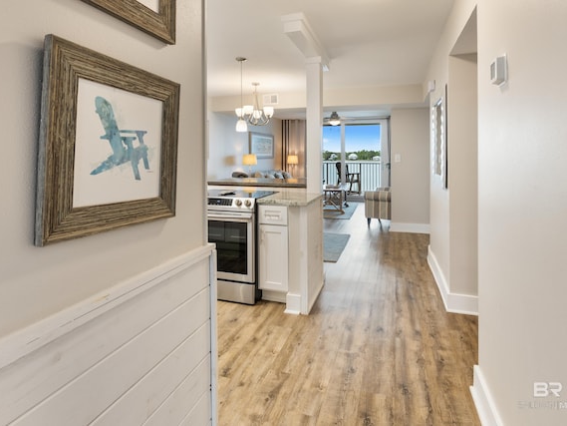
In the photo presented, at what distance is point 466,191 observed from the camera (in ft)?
9.70

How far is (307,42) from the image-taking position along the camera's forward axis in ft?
11.0

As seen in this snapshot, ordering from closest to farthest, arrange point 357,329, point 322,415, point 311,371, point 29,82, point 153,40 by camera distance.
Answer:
point 29,82
point 153,40
point 322,415
point 311,371
point 357,329

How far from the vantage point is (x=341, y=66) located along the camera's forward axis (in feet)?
15.5

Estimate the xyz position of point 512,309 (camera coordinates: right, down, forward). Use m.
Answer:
(0.86, 0.36, 1.42)

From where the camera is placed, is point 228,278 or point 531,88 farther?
point 228,278

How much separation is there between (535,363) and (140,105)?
1.43m

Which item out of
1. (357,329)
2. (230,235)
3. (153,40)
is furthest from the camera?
(230,235)

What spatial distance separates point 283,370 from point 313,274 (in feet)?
3.88

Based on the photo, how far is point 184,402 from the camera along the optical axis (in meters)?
1.29

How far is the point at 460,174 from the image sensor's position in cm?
297

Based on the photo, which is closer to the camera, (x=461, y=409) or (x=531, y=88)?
(x=531, y=88)

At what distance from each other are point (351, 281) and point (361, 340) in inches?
50.8

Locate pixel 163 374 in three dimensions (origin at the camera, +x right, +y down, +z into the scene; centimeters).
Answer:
(-37, 50, 117)

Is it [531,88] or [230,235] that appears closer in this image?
[531,88]

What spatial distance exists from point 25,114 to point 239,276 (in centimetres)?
259

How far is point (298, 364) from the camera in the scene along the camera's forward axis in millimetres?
2223

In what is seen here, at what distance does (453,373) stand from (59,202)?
7.08 feet

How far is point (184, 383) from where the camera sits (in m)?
1.28

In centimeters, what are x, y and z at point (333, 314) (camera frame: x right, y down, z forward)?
(39, 81, 297)

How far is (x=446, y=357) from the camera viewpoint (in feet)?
7.52

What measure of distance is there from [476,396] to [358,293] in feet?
5.34

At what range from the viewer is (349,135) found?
1086 centimetres
